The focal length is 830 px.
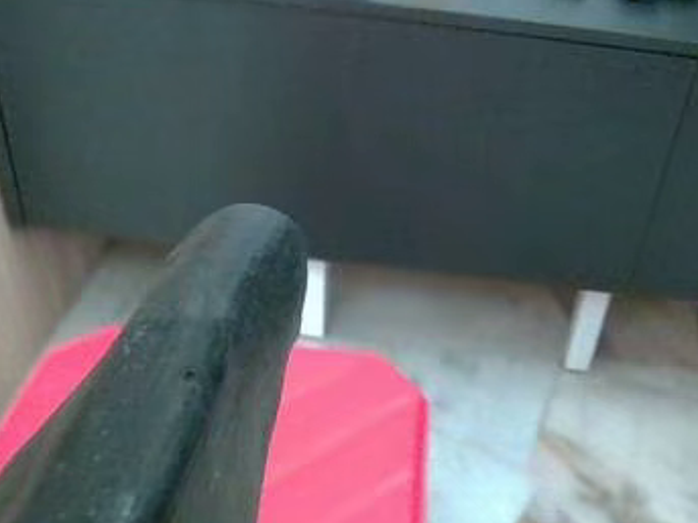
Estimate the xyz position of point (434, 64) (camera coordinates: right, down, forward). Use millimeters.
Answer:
(91, -208, 864)

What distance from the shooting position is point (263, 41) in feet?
2.871

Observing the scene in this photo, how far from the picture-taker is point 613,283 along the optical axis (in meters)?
0.993

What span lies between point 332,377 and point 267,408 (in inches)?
19.08

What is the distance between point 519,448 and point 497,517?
11.5 cm

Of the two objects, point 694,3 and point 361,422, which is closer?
point 361,422

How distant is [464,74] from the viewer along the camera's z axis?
865 mm

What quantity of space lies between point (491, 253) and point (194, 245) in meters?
0.915

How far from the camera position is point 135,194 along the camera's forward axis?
39.61 inches

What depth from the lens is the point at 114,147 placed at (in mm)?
971

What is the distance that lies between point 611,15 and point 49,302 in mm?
823

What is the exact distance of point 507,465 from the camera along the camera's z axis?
41.81 inches

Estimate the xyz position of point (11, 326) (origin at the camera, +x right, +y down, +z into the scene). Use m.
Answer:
(-0.415, 0.079, 1.091)

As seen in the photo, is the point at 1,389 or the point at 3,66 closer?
the point at 3,66

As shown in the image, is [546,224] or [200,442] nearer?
[200,442]

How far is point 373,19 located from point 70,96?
346 millimetres

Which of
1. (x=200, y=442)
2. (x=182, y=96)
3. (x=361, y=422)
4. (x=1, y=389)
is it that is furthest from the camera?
(x=1, y=389)

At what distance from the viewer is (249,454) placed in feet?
0.272

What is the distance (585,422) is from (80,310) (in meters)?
0.739

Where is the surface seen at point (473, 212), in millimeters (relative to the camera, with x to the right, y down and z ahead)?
(146, -58, 959)

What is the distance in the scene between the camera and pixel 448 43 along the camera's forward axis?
849 millimetres

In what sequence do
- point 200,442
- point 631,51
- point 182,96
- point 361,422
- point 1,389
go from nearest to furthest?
point 200,442 → point 361,422 → point 631,51 → point 182,96 → point 1,389

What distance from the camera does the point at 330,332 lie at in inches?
49.22
